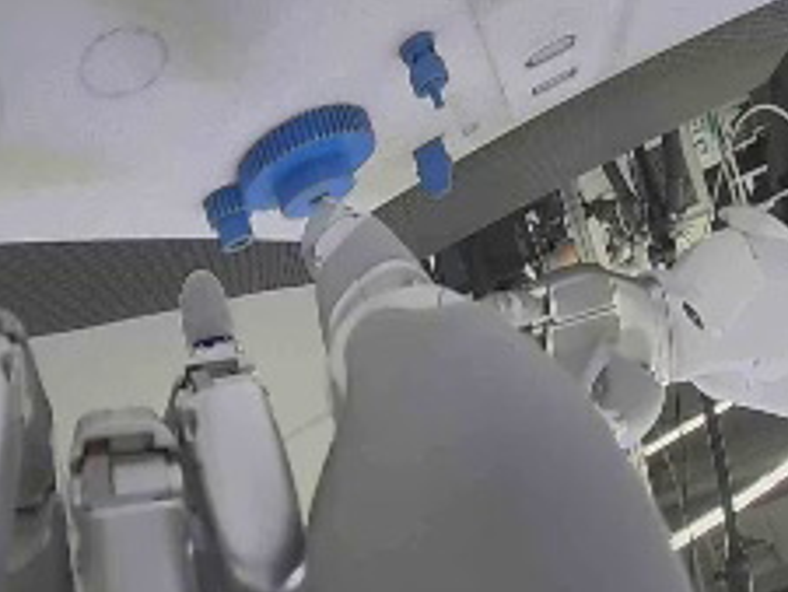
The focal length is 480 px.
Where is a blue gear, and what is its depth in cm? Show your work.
Pixel: (299, 162)
Endpoints: (242, 195), (373, 130)
Size in pixels = √((373 − 242)² + (195 − 130)²) = 146 px
True size ≈ 5.6 cm
Depth = focal length × true size ÷ size in pixels = 480 × 5.6 ÷ 146 = 18.4 cm
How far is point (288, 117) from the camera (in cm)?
16.7
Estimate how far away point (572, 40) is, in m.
0.182
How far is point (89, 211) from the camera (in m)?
0.164
